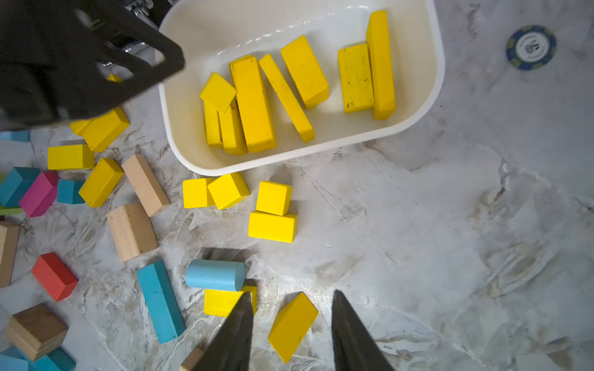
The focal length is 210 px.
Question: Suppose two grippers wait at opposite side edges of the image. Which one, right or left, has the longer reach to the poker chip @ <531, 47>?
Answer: left

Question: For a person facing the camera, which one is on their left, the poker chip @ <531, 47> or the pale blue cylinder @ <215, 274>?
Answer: the poker chip

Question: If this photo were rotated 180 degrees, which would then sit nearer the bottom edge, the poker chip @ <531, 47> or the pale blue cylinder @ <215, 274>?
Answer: the poker chip

